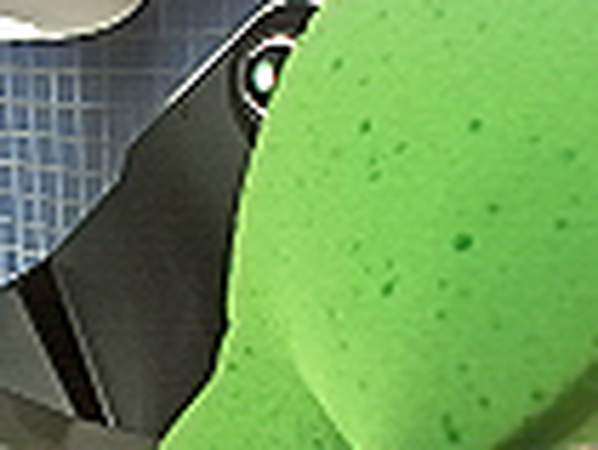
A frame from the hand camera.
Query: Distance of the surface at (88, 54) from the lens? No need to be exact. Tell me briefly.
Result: The z-distance from the camera to the surface at (88, 54) is 75 cm.
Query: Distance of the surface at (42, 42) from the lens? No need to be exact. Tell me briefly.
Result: The z-distance from the camera to the surface at (42, 42) is 78 cm.
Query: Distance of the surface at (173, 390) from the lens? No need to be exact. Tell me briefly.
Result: The z-distance from the camera to the surface at (173, 390) is 44 cm.
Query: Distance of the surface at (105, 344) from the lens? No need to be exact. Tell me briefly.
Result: The z-distance from the camera to the surface at (105, 344) is 49 cm.
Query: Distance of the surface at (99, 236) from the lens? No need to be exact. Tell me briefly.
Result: The z-distance from the camera to the surface at (99, 236) is 50 cm.
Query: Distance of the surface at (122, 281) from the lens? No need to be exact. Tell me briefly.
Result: The z-distance from the camera to the surface at (122, 281) is 47 cm.
